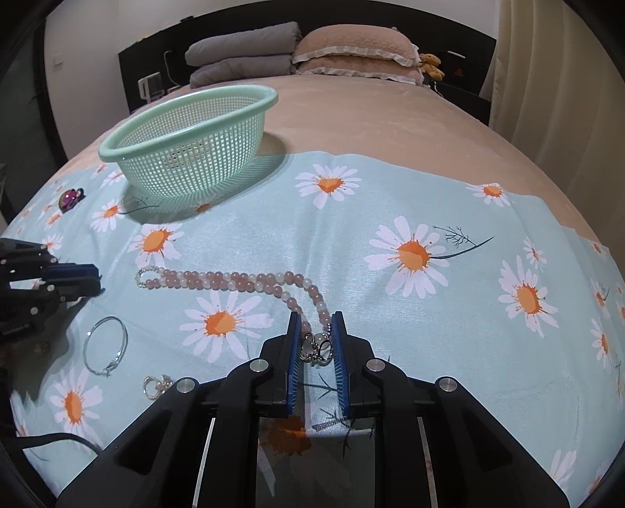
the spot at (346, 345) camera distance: 88 millimeters
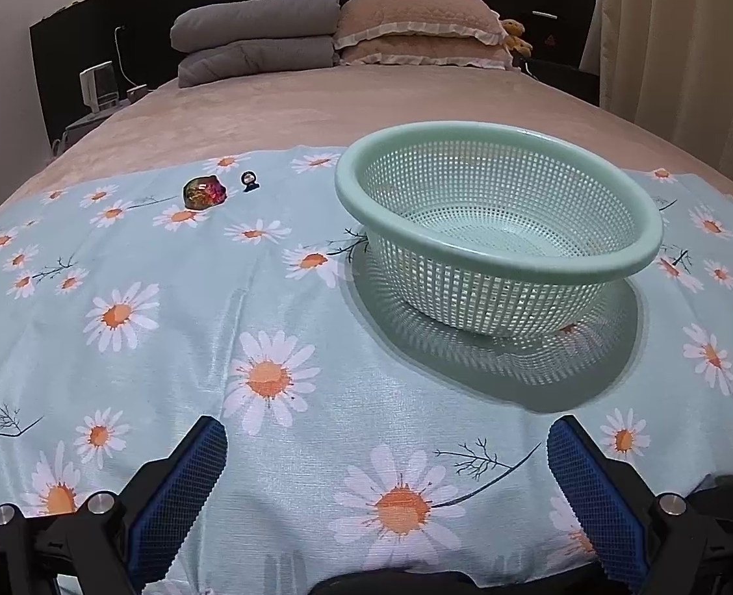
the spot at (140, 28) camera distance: 1381 millimeters
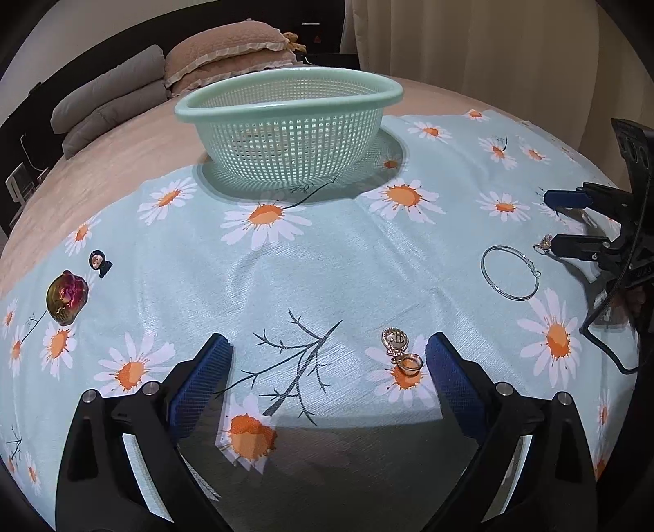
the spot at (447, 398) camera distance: 81 millimeters
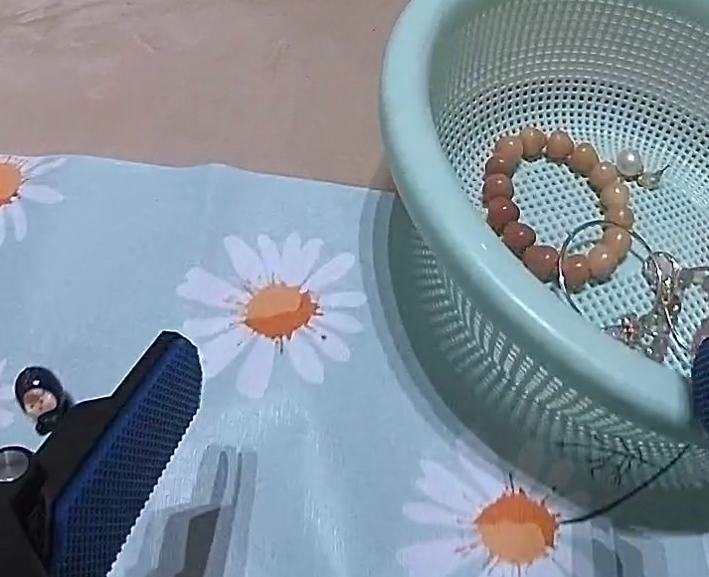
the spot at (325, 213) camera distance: 217 millimeters
